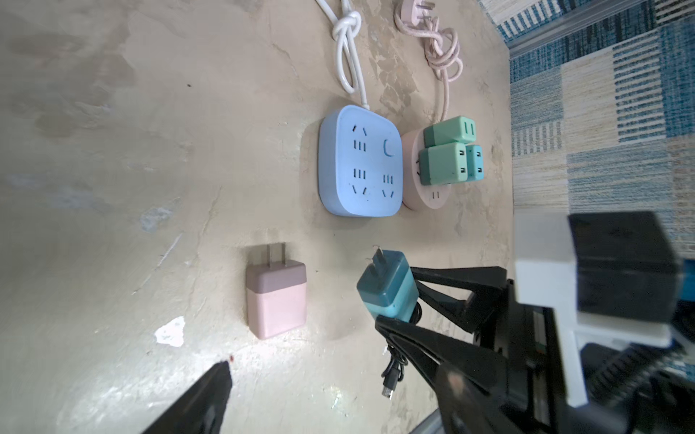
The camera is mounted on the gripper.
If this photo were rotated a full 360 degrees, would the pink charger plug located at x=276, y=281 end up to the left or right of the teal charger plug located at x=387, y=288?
left

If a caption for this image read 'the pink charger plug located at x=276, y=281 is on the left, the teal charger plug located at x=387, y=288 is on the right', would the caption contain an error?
no

